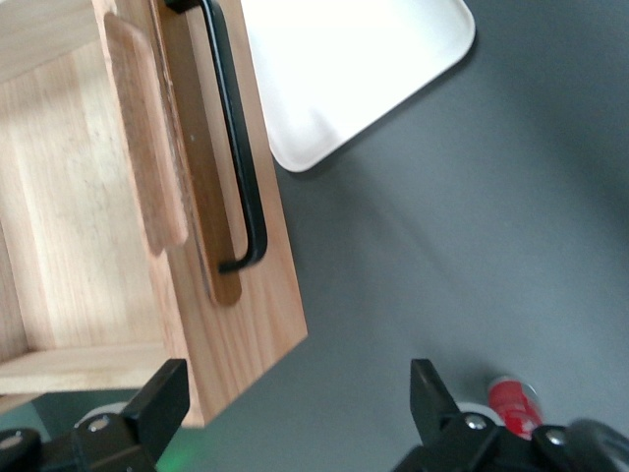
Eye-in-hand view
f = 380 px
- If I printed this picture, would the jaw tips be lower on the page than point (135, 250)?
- Yes
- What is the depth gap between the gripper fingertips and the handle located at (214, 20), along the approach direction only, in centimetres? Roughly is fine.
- 8 cm
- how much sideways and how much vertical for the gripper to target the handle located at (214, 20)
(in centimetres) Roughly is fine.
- Left by 5 cm, then up by 17 cm
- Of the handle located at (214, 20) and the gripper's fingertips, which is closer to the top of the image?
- The handle located at (214, 20)
